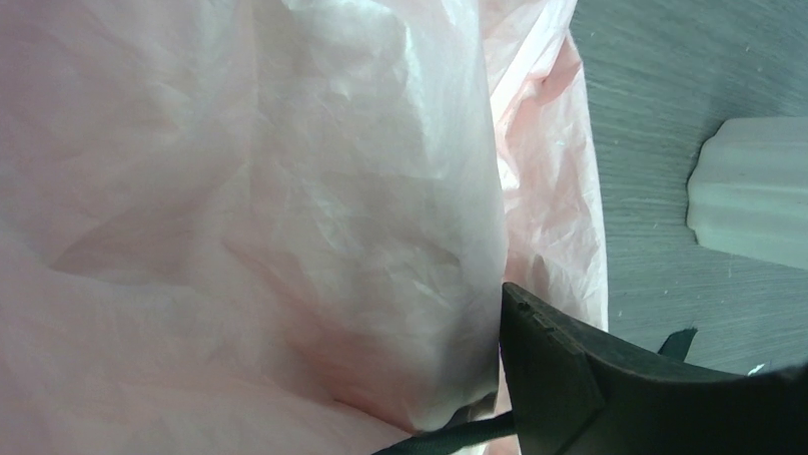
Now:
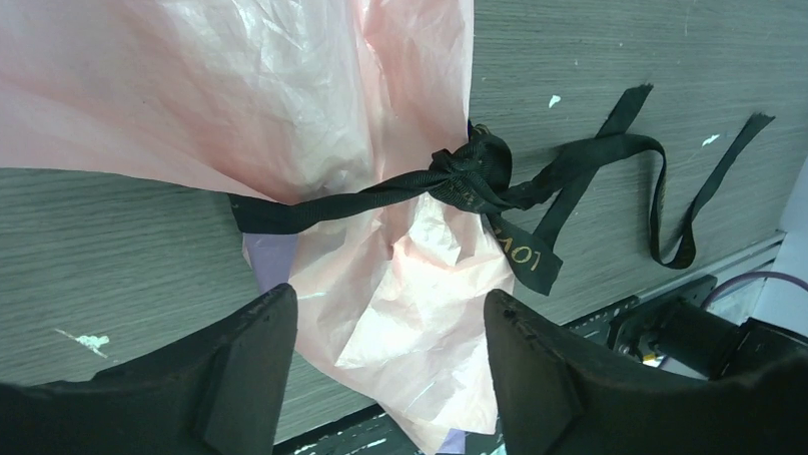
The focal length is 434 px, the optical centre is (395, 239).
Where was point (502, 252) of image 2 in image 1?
out of view
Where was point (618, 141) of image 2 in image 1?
hidden
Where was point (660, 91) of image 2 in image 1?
[704, 330]
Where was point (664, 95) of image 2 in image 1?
[708, 333]
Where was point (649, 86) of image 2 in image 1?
[693, 329]
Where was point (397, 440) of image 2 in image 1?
out of view
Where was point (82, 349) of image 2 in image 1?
out of view
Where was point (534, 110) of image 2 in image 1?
hidden
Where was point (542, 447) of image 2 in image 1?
on the gripper
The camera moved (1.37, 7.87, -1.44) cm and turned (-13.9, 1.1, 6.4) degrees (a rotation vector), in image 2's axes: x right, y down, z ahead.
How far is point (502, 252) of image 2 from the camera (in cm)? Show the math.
In image 1: out of view, so can't triangulate
Estimated depth ≈ 20.2 cm
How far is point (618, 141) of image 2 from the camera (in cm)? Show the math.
In image 1: hidden, so can't triangulate
Estimated depth ≈ 31.6 cm
